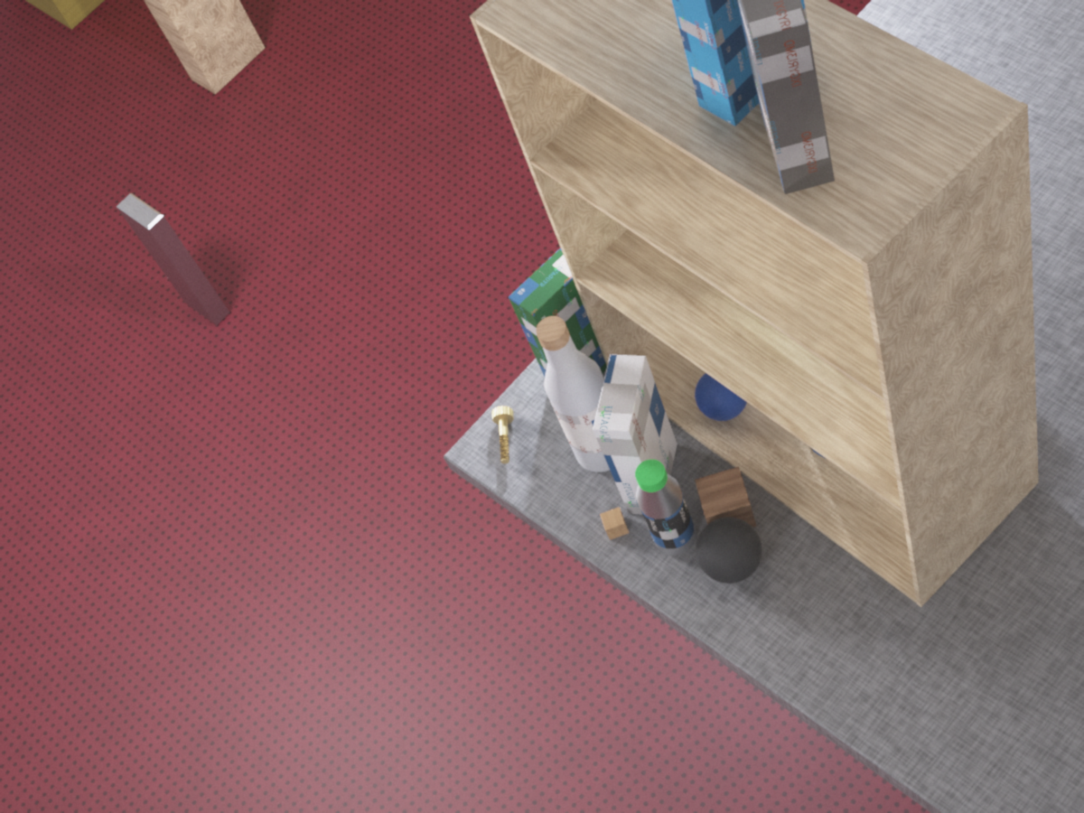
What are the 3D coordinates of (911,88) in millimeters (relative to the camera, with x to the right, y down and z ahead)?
(280, -241, 1325)

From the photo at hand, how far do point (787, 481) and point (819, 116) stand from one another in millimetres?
649

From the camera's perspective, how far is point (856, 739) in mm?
1657

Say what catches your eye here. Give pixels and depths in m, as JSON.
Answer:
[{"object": "bottle", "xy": [664, 509], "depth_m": 1.731}]

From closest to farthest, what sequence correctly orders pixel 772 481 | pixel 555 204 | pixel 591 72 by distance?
pixel 591 72
pixel 555 204
pixel 772 481

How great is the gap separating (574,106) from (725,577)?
487mm

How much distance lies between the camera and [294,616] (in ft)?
9.441

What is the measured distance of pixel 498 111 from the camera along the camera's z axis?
3.370 m

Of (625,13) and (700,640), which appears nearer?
(625,13)

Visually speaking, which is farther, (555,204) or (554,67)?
(555,204)

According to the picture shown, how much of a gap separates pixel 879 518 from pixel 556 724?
1.016 m

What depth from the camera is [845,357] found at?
4.708 ft

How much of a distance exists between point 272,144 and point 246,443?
2.302ft

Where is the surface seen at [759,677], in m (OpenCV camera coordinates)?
(0.213, 0.265, 1.715)

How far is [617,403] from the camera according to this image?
67.61 inches

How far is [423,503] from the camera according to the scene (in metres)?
2.933

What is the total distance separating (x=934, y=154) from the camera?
128.6 cm

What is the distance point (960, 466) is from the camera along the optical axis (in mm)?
1584
